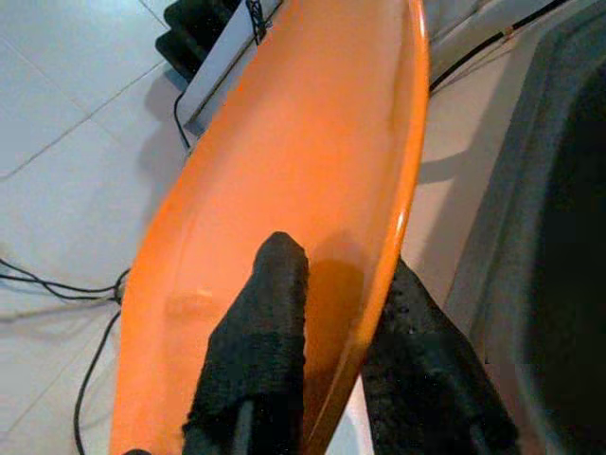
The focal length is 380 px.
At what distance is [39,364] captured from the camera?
2.003 feet

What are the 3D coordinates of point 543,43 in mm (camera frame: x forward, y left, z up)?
(310, -201, 151)

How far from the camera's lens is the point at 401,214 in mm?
68

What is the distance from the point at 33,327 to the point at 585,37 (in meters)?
0.791

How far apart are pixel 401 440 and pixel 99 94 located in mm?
831

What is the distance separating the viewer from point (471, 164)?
0.890 feet

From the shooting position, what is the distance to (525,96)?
277 mm

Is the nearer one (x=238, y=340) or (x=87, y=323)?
(x=238, y=340)

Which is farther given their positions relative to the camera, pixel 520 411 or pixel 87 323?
pixel 87 323

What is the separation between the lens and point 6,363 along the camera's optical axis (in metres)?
0.586

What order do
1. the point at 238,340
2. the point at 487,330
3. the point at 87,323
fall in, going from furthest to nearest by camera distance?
the point at 87,323, the point at 487,330, the point at 238,340

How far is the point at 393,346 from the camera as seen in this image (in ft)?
0.216

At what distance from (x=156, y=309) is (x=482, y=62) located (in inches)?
14.90

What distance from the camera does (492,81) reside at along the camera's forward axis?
1.104 feet

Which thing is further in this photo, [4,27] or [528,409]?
[4,27]

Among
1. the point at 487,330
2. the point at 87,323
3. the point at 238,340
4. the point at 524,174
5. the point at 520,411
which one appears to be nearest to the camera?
the point at 238,340

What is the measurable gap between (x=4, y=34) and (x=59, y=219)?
33.8 cm

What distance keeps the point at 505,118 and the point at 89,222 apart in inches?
26.65

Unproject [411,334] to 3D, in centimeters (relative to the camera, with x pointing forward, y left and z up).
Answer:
(6.4, -1.9, -1.9)

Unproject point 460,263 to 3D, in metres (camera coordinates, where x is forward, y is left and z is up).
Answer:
(0.205, -0.087, -0.021)

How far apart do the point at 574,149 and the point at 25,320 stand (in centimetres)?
75.0

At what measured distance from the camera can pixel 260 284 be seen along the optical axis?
73 millimetres

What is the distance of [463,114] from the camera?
33.5 centimetres
